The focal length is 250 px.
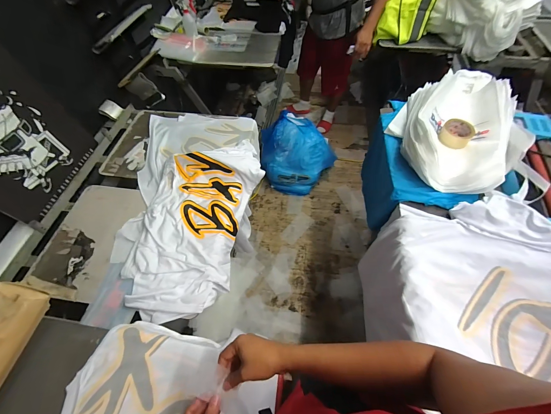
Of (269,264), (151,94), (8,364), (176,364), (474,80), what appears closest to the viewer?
(8,364)

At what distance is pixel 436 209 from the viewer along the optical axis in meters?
0.846

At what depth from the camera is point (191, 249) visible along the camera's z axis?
804 millimetres

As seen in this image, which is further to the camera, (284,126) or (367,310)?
(284,126)

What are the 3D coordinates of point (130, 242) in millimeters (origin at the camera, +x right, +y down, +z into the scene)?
(-475, 118, 835)

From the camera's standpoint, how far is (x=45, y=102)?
35.18 inches

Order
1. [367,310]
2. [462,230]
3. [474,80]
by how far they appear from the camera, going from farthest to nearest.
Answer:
1. [474,80]
2. [367,310]
3. [462,230]

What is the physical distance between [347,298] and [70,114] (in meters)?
1.587

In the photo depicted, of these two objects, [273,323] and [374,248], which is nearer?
[374,248]

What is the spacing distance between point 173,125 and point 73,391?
0.956m

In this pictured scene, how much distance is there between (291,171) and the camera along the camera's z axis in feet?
5.730

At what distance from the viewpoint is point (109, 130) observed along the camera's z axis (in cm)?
112.0

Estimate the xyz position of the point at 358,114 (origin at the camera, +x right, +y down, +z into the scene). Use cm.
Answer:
(75.8, -83.8, 232.0)

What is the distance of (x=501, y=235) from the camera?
701 millimetres

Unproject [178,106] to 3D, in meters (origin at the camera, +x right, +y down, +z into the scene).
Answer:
(-0.632, -0.655, 1.655)

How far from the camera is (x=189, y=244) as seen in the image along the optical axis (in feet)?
2.667

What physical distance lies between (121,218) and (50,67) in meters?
0.615

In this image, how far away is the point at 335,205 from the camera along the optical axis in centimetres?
180.1

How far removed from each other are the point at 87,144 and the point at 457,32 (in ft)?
6.041

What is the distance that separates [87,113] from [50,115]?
20.6cm

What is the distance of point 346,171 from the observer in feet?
6.417

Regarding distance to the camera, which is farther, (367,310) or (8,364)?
(367,310)

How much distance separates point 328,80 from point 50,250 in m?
1.878
